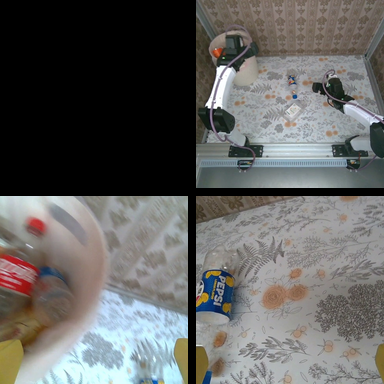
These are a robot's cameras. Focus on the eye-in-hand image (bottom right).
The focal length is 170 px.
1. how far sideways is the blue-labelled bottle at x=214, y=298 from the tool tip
11.5 cm to the left
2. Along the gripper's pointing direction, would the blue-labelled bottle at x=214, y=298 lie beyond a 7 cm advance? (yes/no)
yes
